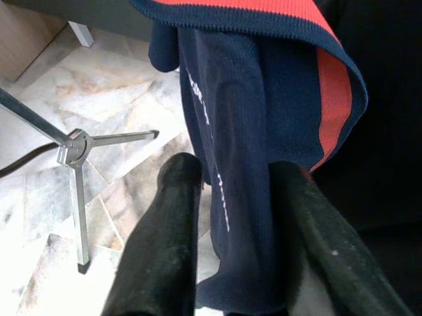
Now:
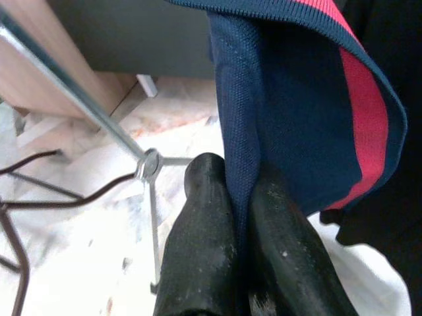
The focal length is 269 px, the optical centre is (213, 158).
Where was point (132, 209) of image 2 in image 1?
[59, 180]
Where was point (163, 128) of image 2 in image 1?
[99, 88]
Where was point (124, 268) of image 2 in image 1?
[49, 245]
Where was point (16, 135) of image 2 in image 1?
out of view
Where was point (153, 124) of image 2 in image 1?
[87, 81]
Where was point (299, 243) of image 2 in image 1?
on the gripper
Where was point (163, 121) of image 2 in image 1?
[99, 79]
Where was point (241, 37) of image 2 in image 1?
moved
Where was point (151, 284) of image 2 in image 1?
[79, 263]
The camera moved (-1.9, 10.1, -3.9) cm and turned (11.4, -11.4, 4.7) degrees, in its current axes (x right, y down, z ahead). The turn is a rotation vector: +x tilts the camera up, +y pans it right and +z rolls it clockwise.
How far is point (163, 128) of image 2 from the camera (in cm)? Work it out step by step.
Match in image 1: (99, 88)
Lens distortion: small
With the camera's turn undone = (99, 88) rotated by (-11.4, 11.4, -4.7) degrees = (157, 152)
Parallax in y = 152 − 128 = 24 px
Pixels from centre = 152 − 158 = -6 px
Depth = (focal length × move down − pixels from centre × move ahead) / parallax = (269 × 10.1 − (-6) × (-3.9)) / 24 = (2716.9 − 23.4) / 24 = 2693.5 / 24 = 112.2 cm
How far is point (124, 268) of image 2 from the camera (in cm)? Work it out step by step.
Match in image 1: (49, 245)
Lens distortion: small
With the camera's turn undone = (49, 245) rotated by (-11.4, 11.4, -4.7) degrees = (114, 309)
Parallax in y = 309 − 268 = 41 px
Pixels from centre = 309 − 158 = 151 px
Depth = (focal length × move down − pixels from centre × move ahead) / parallax = (269 × 10.1 − 151 × (-3.9)) / 41 = (2716.9 − (-588.9)) / 41 = 3305.8 / 41 = 80.6 cm
